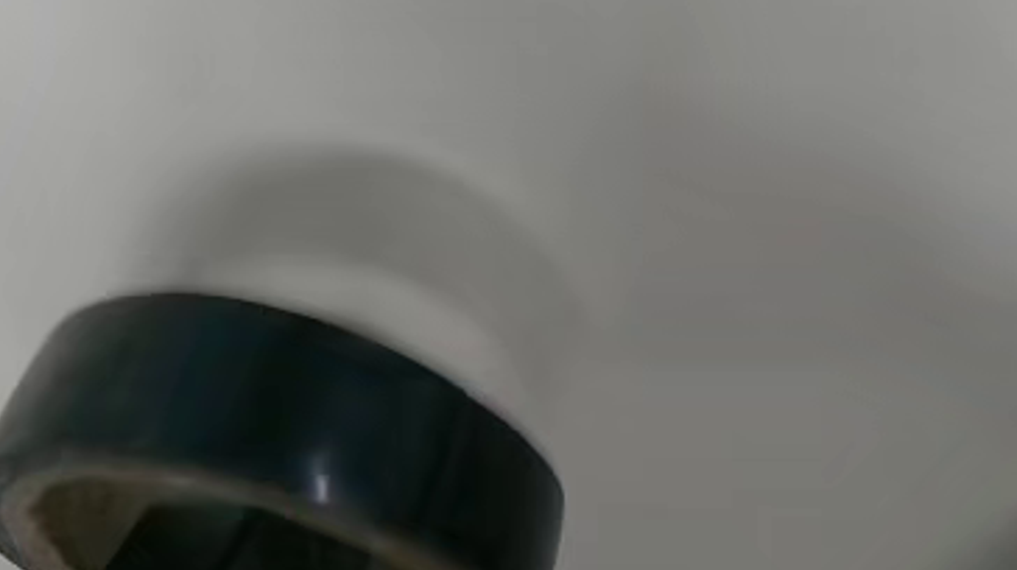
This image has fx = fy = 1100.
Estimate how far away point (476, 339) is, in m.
0.095
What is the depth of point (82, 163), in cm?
9.5
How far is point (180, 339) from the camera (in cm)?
7.2
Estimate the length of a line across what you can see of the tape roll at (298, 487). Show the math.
Real span: about 4.1 cm
Endpoints: (3, 405), (554, 559)
Span in pixels = sqrt((554 - 3)^2 + (559 - 405)^2) = 572 px
